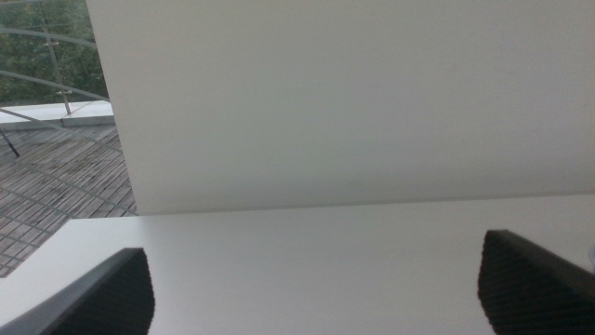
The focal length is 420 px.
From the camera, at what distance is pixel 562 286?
0.080 m

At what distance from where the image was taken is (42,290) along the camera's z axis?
0.463m

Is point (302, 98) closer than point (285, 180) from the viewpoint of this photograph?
Yes

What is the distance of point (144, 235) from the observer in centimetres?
56.1

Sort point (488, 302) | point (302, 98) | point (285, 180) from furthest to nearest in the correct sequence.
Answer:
point (285, 180) → point (302, 98) → point (488, 302)

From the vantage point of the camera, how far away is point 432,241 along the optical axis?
499 millimetres

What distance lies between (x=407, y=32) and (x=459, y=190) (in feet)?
0.825

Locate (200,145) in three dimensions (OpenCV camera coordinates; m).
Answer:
(-0.151, -0.036, 0.626)

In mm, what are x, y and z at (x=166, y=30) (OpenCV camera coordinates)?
(-179, -185, 560)

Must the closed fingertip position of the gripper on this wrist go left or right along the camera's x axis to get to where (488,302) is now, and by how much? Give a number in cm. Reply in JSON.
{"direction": "right", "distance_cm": 3.8}

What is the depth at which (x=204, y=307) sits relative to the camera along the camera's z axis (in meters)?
0.422

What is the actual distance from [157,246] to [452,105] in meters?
0.441

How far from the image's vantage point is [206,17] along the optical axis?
1.817ft

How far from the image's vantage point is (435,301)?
0.406 meters

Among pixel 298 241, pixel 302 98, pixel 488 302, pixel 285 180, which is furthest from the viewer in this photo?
pixel 285 180

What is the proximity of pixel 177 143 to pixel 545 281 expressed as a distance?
0.592 meters

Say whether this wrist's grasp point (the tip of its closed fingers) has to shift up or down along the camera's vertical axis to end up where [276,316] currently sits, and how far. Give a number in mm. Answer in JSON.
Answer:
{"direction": "down", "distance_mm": 112}

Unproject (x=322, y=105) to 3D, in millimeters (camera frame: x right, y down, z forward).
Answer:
(29, -91, 600)

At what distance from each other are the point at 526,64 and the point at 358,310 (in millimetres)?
407

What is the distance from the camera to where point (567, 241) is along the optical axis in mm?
475

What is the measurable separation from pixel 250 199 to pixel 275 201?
3.9cm

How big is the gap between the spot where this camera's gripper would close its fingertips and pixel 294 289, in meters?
0.332

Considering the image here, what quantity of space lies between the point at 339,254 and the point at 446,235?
0.434 ft

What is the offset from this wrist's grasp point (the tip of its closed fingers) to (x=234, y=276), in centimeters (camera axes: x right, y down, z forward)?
(-7.8, 9.0, 34.5)

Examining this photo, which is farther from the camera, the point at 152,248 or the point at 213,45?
the point at 213,45

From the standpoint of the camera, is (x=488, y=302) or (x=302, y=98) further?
(x=302, y=98)

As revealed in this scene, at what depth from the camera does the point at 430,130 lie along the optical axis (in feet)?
2.001
